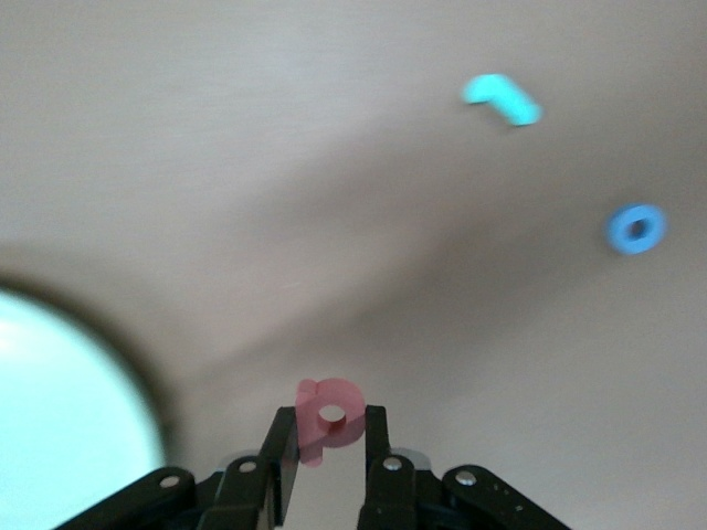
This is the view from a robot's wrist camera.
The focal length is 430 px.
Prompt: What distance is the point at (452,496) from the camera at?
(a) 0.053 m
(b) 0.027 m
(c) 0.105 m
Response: c

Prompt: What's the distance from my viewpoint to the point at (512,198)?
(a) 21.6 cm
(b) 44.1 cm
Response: a

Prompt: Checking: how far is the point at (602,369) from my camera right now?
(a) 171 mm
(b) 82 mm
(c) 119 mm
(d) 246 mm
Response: d

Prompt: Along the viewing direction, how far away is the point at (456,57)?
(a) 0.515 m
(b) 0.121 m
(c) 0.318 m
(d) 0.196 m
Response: d

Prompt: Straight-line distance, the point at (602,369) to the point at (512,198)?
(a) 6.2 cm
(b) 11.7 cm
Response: b

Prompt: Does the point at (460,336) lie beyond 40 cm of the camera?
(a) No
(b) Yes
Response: a

